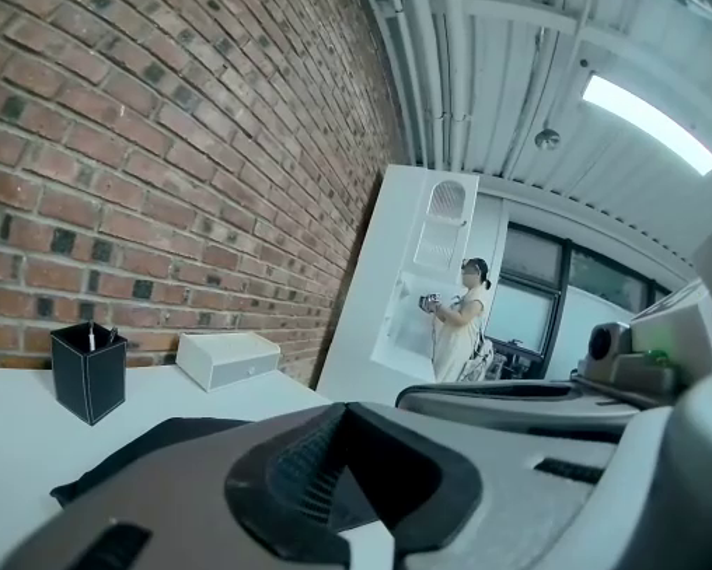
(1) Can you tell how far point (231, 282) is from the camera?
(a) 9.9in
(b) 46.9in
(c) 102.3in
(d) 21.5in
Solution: (d) 21.5in
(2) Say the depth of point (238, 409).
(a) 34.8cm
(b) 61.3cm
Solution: (a) 34.8cm
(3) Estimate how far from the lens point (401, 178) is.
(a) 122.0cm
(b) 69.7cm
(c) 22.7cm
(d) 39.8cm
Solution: (a) 122.0cm
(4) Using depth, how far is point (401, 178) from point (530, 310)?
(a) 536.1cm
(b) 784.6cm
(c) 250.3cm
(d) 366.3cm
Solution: (c) 250.3cm
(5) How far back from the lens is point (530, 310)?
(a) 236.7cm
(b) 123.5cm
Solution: (a) 236.7cm
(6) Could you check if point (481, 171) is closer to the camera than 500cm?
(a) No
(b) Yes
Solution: (b) Yes
